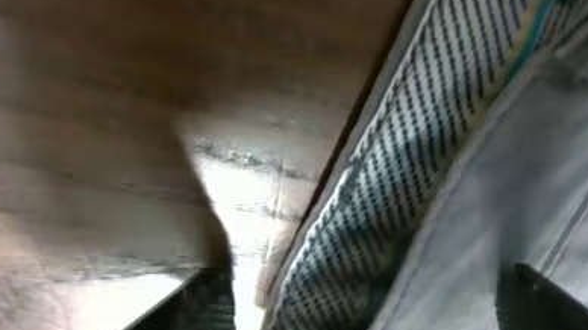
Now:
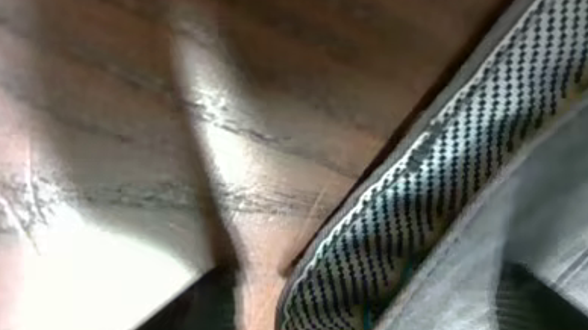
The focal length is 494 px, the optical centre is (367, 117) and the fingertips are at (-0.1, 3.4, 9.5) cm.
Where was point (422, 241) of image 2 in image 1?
[377, 266]
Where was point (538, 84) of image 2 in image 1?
[443, 106]
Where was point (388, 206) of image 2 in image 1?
[335, 239]
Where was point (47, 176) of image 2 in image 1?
[15, 268]
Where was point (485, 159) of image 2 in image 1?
[412, 183]
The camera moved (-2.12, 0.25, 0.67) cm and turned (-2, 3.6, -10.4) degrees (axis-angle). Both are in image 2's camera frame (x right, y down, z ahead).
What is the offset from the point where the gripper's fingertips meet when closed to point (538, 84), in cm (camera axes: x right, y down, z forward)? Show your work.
Match in image 1: (443, 106)
Lens distortion: small
Without the rotation = (443, 106) rotated by (2, -3.6, 10.4) degrees = (414, 100)
Disparity in x = 414 - 538 = -124 px
Pixels from centre = 414 - 367 = 47 px
Depth = (focal length * move right - pixels from centre * move ahead) / disparity = (494 * (-2.12) - 47 * 0.67) / (-124) = (-1047.28 - 31.49) / (-124) = -1078.77 / (-124) = 8.7 cm
Right of the camera = (x - centre x) * depth / focal length = (538 - 367) * 8.7 / 494 = 3.0 cm
Down from the camera = (y - centre y) * depth / focal length = (84 - 117) * 8.7 / 494 = -0.6 cm
From the fingertips = (right, down, depth) - fingertips = (3.0, -0.6, 8.7) - (-0.1, 3.4, 9.5) = (3.1, -4.0, -0.8) cm
Between the fingers? no
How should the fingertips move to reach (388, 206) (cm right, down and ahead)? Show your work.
Match in image 1: (335, 239)
Lens distortion: small
Without the rotation = (335, 239) rotated by (2, -3.6, 10.4) degrees = (284, 211)
Disparity in x = 284 - 388 = -104 px
Pixels from centre = 284 - 367 = -83 px
Depth = (focal length * move right - pixels from centre * move ahead) / disparity = (494 * (-2.12) - (-83) * 0.67) / (-104) = (-1047.28 - (-55.61)) / (-104) = -991.67 / (-104) = 9.5 cm
Right of the camera = (x - centre x) * depth / focal length = (388 - 367) * 9.5 / 494 = 0.4 cm
Down from the camera = (y - centre y) * depth / focal length = (206 - 117) * 9.5 / 494 = 1.7 cm
From the fingertips = (right, down, depth) - fingertips = (0.4, 1.7, 9.5) - (-0.1, 3.4, 9.5) = (0.5, -1.7, 0.0) cm
Between the fingers? maybe
